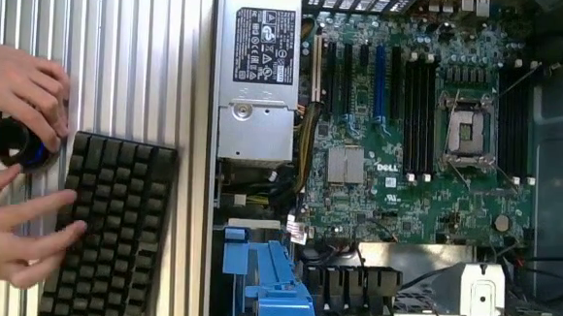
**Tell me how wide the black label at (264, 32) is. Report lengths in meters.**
The black label at (264, 32) measures 0.050 m across.

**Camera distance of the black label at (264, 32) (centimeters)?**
From the lens, the black label at (264, 32) is about 32.5 cm away.

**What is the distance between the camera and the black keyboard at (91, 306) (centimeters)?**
From where the picture was taken, the black keyboard at (91, 306) is about 44.2 cm away.

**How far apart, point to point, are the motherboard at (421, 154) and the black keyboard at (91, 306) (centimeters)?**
Taking depth into account, the motherboard at (421, 154) and the black keyboard at (91, 306) are 44.0 cm apart.

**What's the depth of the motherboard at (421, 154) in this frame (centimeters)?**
The range from the camera to the motherboard at (421, 154) is 47.9 cm.

